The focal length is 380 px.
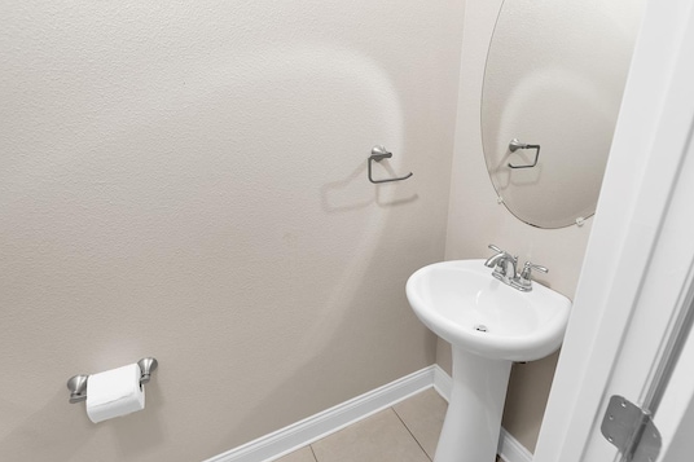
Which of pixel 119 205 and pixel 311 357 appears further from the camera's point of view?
pixel 311 357

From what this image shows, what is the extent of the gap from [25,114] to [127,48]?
27 centimetres

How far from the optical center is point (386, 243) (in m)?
1.43

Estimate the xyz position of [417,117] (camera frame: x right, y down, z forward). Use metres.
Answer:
(0.25, -0.40, 1.32)

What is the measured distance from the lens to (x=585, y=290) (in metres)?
0.45

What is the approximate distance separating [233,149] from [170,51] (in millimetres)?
273

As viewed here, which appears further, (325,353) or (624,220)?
(325,353)

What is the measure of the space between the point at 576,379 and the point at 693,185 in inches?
10.7

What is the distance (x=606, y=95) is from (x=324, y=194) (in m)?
0.84

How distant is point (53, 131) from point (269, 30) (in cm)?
58

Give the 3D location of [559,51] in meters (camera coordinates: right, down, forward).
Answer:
(0.61, -0.51, 1.06)

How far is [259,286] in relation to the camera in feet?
4.12

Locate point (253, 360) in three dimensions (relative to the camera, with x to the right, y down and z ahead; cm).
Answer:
(-33, 45, 132)

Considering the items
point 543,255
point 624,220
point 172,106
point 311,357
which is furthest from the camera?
point 311,357

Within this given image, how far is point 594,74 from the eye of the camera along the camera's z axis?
986mm

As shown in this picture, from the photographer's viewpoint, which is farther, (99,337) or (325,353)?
(325,353)

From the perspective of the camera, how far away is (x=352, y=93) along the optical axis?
47.0 inches

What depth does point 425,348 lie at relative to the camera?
1734 millimetres

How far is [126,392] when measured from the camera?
1041mm

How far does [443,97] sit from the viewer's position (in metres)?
1.35

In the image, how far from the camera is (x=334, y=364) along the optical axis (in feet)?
4.89

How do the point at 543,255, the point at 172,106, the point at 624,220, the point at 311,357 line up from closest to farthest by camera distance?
the point at 624,220 → the point at 172,106 → the point at 543,255 → the point at 311,357

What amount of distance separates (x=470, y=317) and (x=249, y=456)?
3.23 feet
